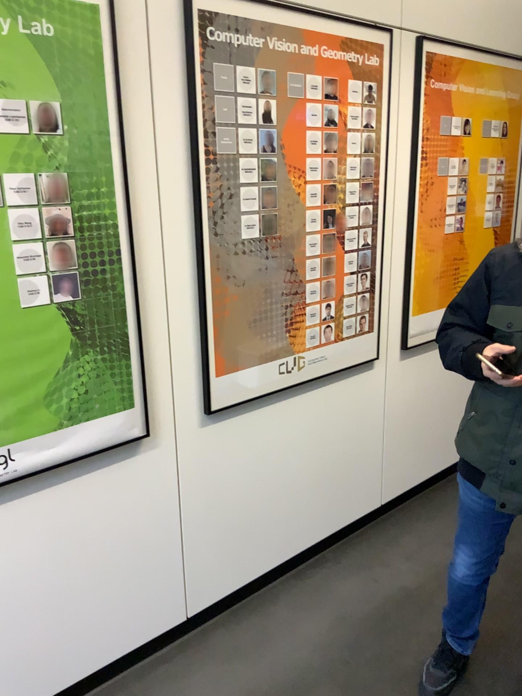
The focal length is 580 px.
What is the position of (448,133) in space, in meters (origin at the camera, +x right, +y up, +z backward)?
(0.83, 0.91, -2.53)

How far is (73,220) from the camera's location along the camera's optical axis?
1.52 meters

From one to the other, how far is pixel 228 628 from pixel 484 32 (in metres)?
2.79

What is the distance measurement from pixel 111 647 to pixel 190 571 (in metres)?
0.35

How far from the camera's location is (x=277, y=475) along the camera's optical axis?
2285 mm

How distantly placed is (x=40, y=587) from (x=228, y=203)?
1.29 metres

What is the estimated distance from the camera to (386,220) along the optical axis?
241 centimetres

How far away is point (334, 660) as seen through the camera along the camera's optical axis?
2006 mm

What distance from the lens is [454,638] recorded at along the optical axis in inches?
75.1

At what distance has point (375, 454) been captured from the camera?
2.70m

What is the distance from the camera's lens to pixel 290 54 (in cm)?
189

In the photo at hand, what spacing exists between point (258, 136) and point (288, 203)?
0.84 feet

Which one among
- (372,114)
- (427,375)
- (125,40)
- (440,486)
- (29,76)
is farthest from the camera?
(440,486)

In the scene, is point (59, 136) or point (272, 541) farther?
point (272, 541)

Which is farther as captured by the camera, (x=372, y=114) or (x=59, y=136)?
(x=372, y=114)

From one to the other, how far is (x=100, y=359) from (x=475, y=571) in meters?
1.29

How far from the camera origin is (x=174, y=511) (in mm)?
1973

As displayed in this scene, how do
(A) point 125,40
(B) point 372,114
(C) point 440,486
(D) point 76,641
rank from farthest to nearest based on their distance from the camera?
(C) point 440,486 > (B) point 372,114 > (D) point 76,641 > (A) point 125,40

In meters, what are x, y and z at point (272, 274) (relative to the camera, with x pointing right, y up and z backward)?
(0.04, 0.23, -2.02)

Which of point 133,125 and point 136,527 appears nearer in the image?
point 133,125

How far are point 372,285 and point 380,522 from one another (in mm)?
1152

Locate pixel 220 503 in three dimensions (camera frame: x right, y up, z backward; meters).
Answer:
(-0.15, -0.60, -2.12)

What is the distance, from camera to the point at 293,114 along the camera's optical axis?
1943 millimetres
